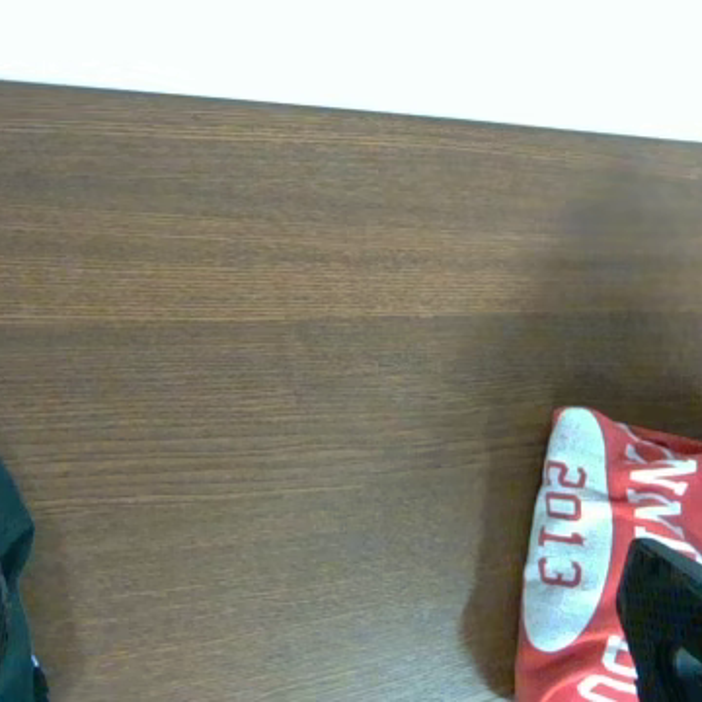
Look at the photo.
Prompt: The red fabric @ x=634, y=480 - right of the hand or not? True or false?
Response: True.

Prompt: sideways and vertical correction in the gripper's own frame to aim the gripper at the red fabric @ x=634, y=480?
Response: Right 18.8cm, down 15.9cm.

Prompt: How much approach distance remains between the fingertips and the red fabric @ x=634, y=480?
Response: 23.0cm.

